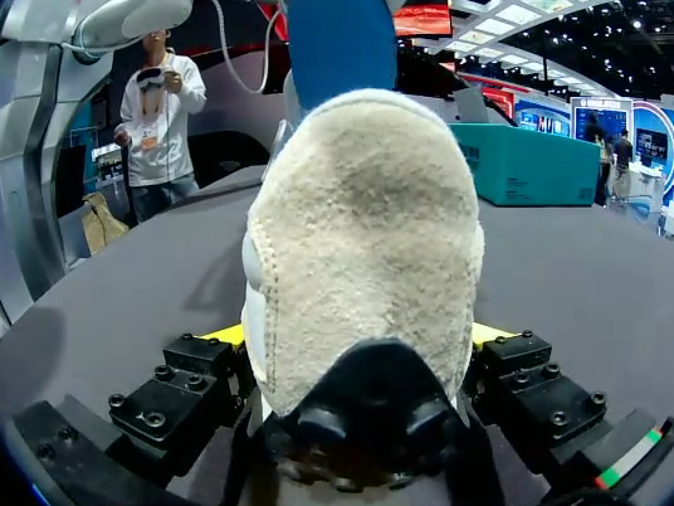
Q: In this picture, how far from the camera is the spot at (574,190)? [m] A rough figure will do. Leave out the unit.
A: 0.37
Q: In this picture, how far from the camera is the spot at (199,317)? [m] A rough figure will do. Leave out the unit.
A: 0.17
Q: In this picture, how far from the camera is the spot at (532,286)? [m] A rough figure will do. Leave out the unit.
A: 0.18
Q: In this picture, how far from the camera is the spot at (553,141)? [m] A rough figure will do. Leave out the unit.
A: 0.32
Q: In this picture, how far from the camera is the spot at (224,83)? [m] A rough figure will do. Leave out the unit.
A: 2.14
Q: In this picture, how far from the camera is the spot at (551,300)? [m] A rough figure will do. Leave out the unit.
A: 0.16
